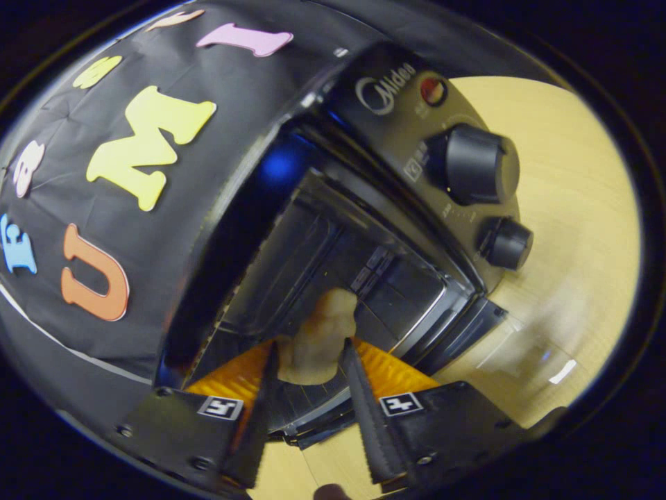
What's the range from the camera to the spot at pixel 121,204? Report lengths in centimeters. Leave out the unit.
34.8
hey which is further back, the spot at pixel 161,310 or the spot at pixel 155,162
spot at pixel 161,310
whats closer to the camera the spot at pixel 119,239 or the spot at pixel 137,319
spot at pixel 119,239
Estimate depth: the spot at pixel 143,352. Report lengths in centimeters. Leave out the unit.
43.7
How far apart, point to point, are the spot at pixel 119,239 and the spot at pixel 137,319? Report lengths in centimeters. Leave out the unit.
27.1
